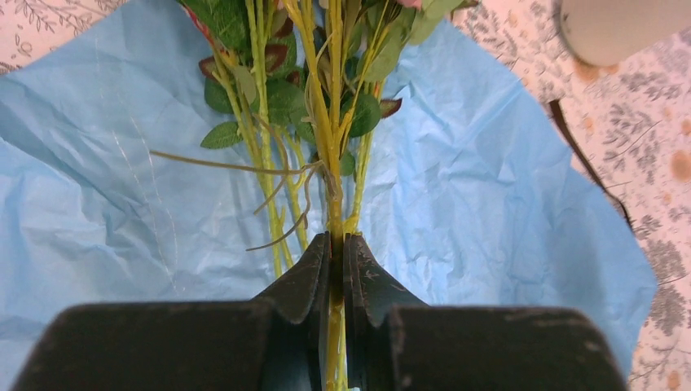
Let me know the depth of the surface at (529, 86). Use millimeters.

Estimated at 363 mm.

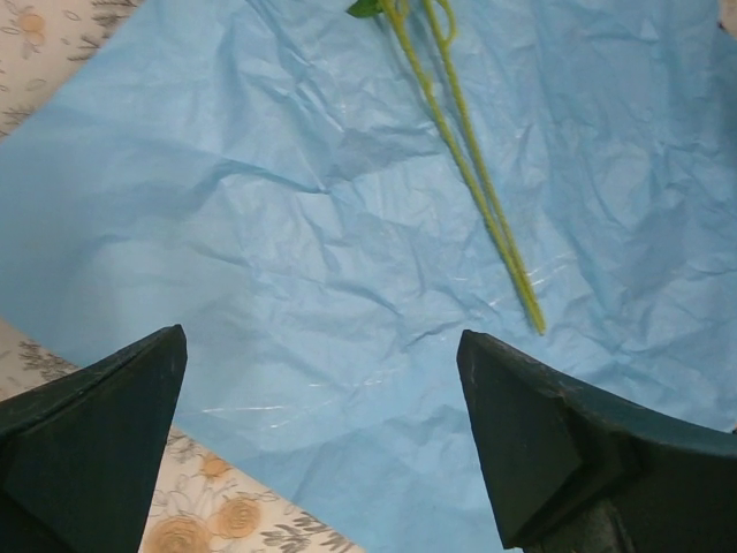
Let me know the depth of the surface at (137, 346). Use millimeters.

Estimated at 120 mm.

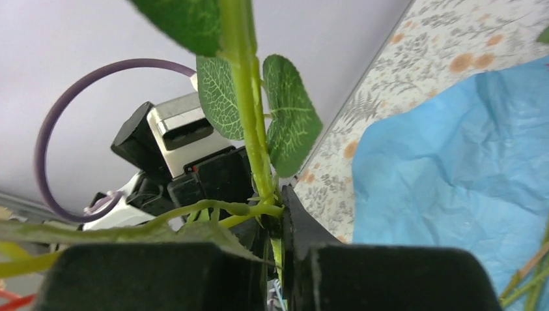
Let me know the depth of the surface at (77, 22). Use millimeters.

Estimated at 598 mm.

